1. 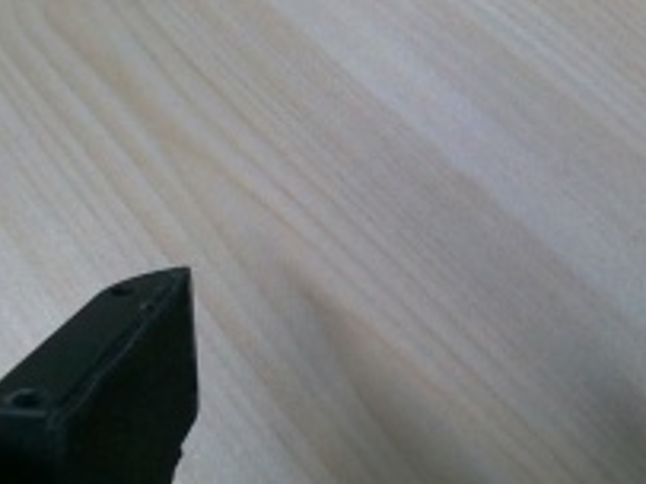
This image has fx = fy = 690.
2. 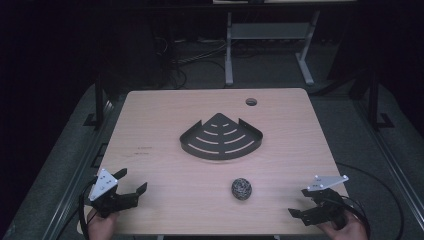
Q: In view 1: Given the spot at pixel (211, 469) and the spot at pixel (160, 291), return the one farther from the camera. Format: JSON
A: {"result": "spot at pixel (211, 469)"}
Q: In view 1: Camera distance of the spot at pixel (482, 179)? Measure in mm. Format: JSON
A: {"result_mm": 139}
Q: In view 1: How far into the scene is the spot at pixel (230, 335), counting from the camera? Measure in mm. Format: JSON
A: {"result_mm": 138}
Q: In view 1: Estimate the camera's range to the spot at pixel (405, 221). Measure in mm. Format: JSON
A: {"result_mm": 139}
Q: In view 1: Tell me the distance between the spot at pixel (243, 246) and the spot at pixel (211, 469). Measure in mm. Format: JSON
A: {"result_mm": 44}
